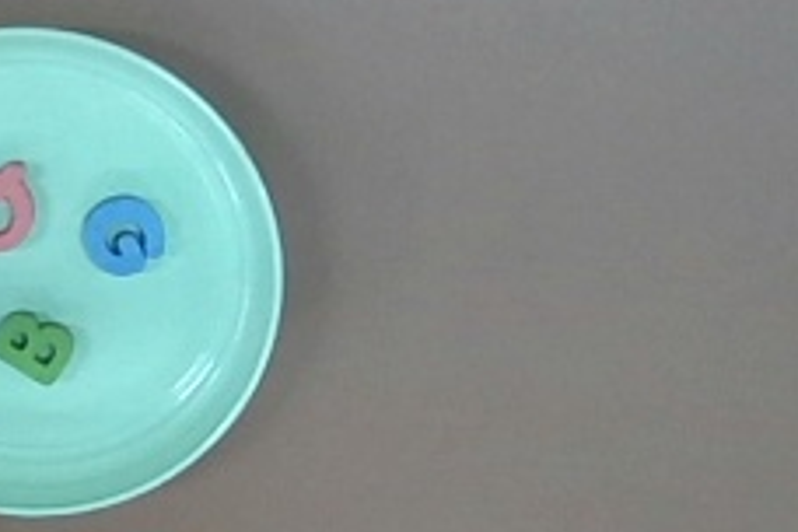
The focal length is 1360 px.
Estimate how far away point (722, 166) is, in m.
0.547
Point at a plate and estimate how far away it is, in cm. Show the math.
Pixel: (29, 239)
Opposite edges: (28, 29), (28, 512)
Span in the image = 512 − 29 = 483 px
Physical span ≈ 19.6 cm
Distance = focal length × physical span ÷ span in the image = 1360 × 19.6 ÷ 483 = 55.2 cm
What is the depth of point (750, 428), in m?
0.577
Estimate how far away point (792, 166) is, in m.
0.547
